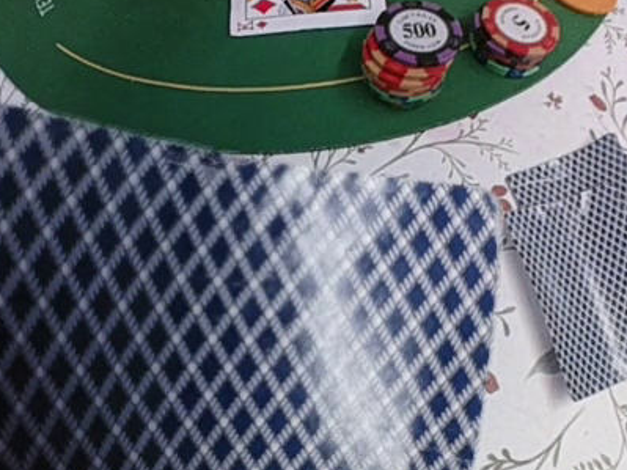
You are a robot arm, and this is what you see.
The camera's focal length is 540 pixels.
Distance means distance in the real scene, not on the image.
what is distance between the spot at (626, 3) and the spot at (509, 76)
about 0.11 meters

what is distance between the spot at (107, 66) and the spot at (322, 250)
about 0.27 meters

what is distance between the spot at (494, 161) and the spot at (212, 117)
about 0.14 meters

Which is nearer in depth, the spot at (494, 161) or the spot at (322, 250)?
the spot at (322, 250)

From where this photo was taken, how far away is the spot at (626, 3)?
about 0.27 meters

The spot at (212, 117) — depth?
about 0.26 meters

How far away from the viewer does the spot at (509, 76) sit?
about 0.25 meters

